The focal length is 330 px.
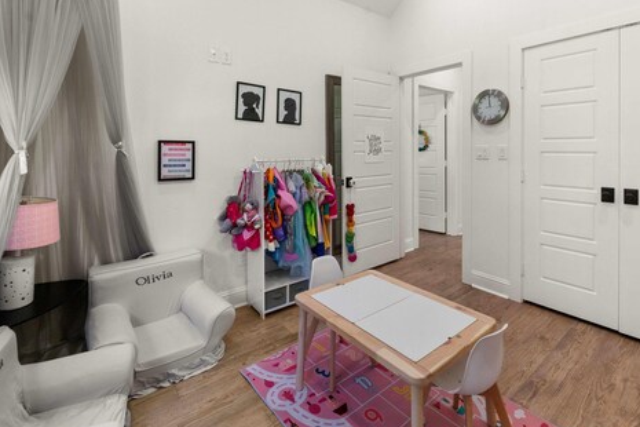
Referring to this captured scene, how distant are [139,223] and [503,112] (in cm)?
298

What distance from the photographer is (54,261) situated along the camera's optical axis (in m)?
2.38

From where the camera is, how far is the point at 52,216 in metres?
1.91

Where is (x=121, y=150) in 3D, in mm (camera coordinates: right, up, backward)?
(-1214, 413, -2249)

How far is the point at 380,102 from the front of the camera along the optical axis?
3559 mm

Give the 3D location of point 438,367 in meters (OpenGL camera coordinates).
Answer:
(0.43, -0.54, -1.18)

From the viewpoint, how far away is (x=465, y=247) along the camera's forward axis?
317cm

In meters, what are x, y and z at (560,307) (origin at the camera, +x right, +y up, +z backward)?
(2.00, -0.77, -2.55)

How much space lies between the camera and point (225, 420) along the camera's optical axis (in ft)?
6.19

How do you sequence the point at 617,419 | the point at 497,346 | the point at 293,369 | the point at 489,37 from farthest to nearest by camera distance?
1. the point at 489,37
2. the point at 293,369
3. the point at 617,419
4. the point at 497,346

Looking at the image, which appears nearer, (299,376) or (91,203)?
(299,376)

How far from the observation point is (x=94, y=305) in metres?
2.30

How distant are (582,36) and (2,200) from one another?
11.9ft

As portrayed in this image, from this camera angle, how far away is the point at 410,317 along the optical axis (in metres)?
1.51

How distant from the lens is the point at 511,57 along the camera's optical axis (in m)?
2.53

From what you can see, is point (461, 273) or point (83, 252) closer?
point (83, 252)

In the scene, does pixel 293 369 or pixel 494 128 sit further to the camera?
pixel 494 128

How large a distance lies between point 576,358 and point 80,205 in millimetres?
3351

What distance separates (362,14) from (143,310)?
353cm

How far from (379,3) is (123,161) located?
10.2 ft

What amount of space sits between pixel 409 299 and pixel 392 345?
402mm

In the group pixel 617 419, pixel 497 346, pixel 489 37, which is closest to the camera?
pixel 497 346

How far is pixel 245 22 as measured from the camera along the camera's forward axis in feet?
9.50
